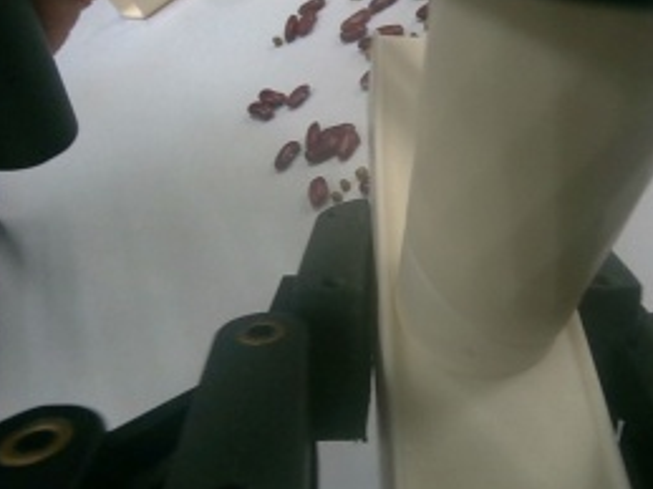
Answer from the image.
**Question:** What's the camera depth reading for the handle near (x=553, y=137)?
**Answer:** That's 46 mm.

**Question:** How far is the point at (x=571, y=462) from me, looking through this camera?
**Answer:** About 63 mm from the camera.

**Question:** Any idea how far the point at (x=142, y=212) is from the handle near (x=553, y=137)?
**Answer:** roughly 247 mm

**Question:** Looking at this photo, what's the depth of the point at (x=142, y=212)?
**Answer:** Depth: 269 mm.

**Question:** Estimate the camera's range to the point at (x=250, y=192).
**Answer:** Its depth is about 244 mm.

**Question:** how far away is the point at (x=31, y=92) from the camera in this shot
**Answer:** 127 mm, roughly.

